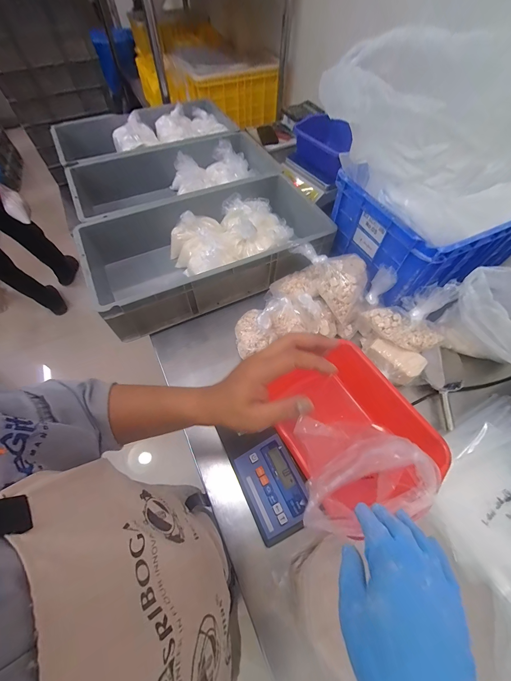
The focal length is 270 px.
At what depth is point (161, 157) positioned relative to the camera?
3.489ft

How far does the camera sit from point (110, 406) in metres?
0.364

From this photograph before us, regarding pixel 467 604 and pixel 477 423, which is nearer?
pixel 467 604

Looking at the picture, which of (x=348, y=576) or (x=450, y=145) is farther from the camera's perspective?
(x=450, y=145)

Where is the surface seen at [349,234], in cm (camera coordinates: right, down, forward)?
(26.7, -29.9, 75.3)

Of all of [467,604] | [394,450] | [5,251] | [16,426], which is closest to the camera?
[16,426]

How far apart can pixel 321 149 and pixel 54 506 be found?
1.422 m

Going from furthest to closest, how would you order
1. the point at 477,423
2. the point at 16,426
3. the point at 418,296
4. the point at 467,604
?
1. the point at 418,296
2. the point at 477,423
3. the point at 467,604
4. the point at 16,426

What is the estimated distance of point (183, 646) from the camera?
226 mm

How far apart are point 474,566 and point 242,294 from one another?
0.769 metres

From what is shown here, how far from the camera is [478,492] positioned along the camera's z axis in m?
0.541

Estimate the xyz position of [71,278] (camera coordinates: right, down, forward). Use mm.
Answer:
(-1346, -454, 1948)

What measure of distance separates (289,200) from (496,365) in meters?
0.800

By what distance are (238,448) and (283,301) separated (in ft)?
1.177

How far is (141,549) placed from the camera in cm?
24.6

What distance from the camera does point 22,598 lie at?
16.0cm

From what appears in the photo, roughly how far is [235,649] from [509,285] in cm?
100.5

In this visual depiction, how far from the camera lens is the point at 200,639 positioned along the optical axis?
0.247m

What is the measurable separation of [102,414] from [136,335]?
1.236 ft

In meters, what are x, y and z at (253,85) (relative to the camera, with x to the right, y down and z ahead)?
(-0.013, -1.381, 1.438)

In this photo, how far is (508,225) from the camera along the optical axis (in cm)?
58.2

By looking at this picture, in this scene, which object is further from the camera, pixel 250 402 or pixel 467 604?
pixel 467 604

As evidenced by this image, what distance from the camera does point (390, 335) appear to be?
2.040 ft
